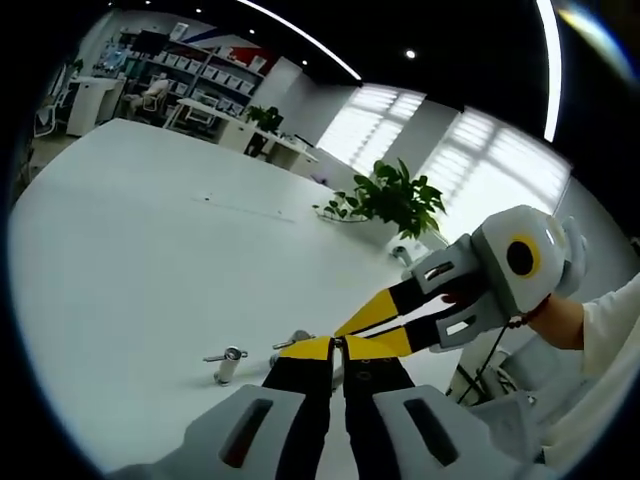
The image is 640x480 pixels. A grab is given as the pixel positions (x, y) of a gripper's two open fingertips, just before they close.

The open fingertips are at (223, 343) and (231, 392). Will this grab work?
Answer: Yes

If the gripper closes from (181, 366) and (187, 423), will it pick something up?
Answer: No

